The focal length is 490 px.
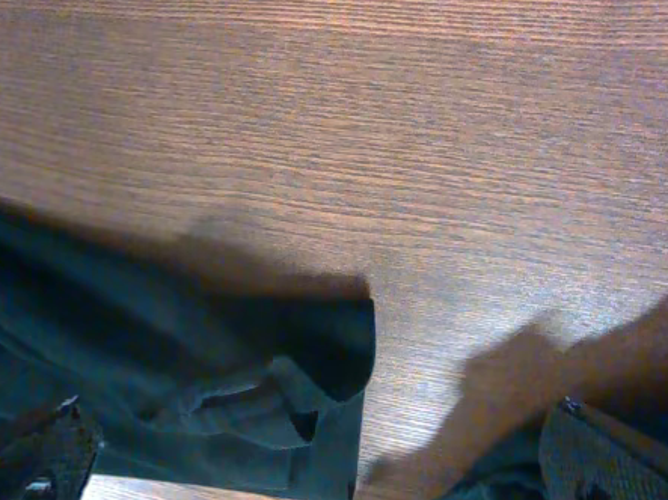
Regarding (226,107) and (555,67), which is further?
(226,107)

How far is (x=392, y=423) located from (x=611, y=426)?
0.208 metres

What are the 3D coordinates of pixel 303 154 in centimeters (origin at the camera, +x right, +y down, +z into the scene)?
(-1.6, -5.0, 25.5)

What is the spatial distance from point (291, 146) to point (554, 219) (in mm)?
137

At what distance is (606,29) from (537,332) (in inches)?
5.83

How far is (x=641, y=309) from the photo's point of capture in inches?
9.69

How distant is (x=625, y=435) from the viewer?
0.077 metres

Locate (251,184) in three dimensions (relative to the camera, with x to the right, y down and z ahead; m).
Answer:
(-0.045, -0.035, 0.262)

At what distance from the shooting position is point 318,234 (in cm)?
26.2

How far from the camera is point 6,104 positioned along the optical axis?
274mm

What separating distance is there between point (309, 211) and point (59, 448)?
0.617ft

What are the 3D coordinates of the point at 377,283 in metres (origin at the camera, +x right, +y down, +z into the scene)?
(0.023, 0.018, 0.262)

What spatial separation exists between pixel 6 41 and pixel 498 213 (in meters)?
0.286

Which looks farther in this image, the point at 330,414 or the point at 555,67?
the point at 330,414

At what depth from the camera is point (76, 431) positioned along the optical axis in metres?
0.091

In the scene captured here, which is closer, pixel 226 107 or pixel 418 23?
pixel 418 23

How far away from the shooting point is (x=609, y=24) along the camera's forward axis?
8.88 inches

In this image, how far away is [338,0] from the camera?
0.239 m

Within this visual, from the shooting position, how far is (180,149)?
0.867 feet

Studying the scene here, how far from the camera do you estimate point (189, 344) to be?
0.267m

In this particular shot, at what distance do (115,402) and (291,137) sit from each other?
0.179 meters
